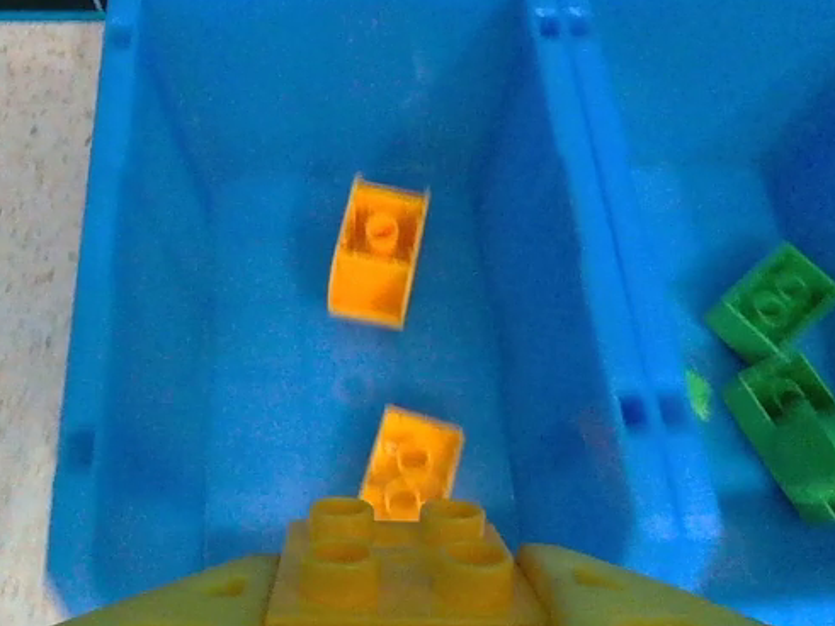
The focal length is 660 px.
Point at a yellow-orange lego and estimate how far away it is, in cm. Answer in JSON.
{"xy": [374, 267], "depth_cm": 26.4}
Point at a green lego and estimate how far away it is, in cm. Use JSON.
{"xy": [786, 293], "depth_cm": 29.4}
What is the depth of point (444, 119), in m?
0.288
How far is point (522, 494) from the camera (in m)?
0.256
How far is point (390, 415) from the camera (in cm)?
25.9
